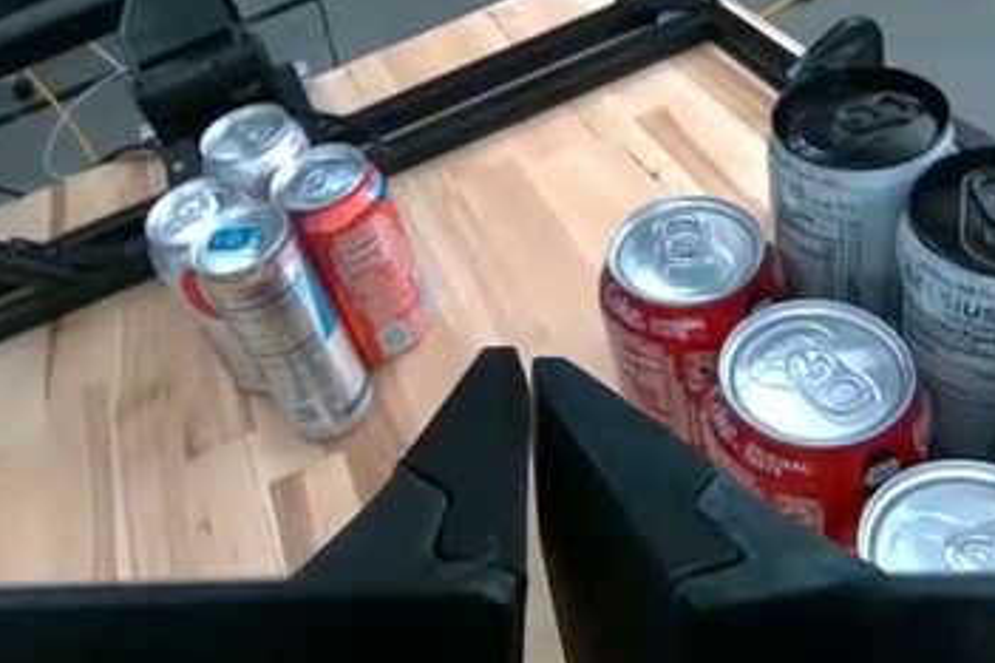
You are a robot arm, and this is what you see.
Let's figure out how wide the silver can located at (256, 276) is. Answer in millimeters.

48

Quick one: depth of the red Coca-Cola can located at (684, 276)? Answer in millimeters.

313

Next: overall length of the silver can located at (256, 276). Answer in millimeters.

140

